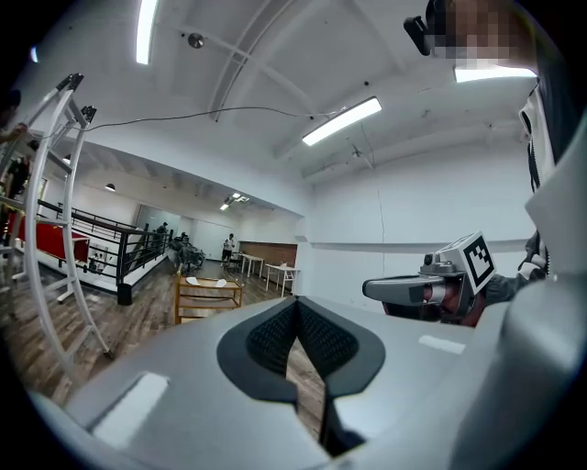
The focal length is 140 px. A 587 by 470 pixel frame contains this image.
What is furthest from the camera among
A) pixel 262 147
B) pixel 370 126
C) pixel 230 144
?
pixel 262 147

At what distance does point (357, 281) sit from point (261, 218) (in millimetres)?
4605

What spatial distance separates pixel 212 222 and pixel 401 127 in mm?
7293

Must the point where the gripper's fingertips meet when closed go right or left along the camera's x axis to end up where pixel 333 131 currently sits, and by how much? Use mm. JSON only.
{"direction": "right", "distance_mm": 542}

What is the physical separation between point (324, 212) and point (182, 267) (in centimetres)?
418.8

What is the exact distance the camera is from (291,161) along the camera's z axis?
10.706ft

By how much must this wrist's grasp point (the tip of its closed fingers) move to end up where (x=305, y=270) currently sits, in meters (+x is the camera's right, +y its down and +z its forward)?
(0.265, 0.955, 3.259)

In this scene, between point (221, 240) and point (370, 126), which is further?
point (221, 240)

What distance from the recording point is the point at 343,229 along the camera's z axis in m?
2.868

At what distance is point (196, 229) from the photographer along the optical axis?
5.532 meters

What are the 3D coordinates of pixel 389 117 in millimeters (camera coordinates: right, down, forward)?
(1535, -1827, 1611)

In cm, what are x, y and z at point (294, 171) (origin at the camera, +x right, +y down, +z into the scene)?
(-0.3, -151.5, 339.4)

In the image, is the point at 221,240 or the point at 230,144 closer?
the point at 230,144

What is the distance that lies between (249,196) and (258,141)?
1.303 meters

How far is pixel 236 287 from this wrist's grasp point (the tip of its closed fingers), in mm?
1526

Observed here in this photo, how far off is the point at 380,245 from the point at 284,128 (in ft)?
9.566

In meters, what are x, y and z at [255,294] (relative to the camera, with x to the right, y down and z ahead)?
(-0.990, 1.610, 3.212)

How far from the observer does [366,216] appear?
254.0 cm

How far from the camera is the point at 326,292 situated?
2934 mm

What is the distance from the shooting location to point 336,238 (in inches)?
116.83

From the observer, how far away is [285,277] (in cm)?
324.4

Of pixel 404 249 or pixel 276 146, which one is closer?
pixel 404 249

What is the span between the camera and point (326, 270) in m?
3.097

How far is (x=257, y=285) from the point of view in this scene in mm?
4087

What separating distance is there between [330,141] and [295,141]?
70.3cm

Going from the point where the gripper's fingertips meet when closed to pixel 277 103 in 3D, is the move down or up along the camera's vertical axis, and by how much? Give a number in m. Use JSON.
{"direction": "up", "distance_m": 2.206}

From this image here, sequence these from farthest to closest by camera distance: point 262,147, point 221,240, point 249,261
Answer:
point 221,240, point 249,261, point 262,147
